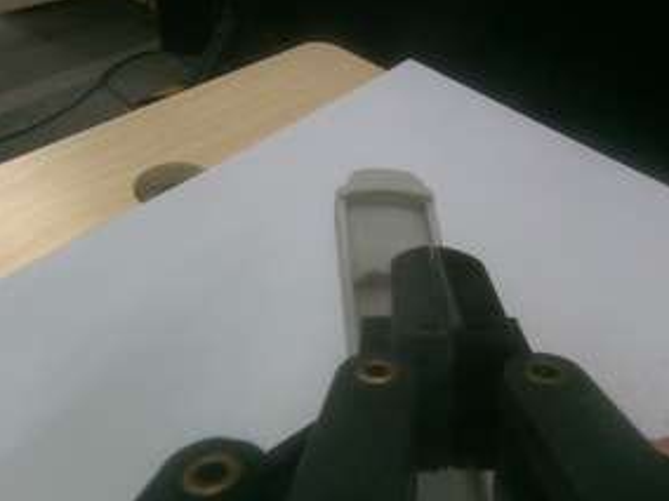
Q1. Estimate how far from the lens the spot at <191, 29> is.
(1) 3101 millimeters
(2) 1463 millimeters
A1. 2

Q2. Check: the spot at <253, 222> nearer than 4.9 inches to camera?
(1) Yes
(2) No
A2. 2

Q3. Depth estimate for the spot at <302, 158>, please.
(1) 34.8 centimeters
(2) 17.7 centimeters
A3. 1

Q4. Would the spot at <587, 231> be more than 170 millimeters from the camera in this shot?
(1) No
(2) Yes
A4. 2

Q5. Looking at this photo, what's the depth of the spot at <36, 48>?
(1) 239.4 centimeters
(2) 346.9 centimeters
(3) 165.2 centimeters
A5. 3

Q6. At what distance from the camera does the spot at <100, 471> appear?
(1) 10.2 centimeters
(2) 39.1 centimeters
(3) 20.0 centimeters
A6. 3

